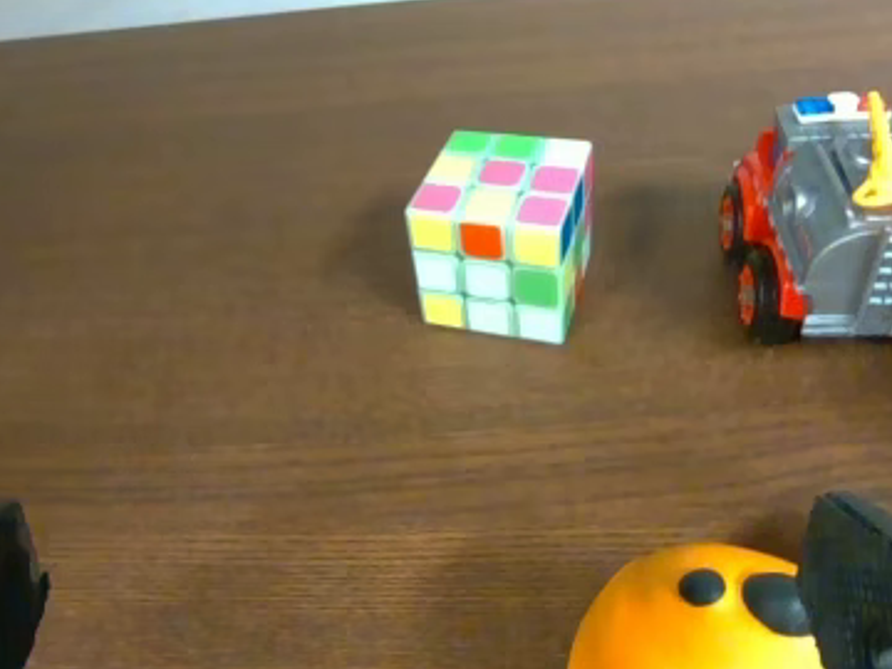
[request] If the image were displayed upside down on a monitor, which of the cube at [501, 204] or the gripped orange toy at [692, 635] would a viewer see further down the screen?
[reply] The cube
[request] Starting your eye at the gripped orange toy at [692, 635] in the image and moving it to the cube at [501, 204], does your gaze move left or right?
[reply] Left
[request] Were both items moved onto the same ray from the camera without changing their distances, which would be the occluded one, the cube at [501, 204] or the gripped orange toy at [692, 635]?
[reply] The cube
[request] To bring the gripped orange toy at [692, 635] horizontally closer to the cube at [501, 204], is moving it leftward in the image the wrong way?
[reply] No
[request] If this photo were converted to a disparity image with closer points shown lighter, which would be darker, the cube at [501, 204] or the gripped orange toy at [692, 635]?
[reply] The cube
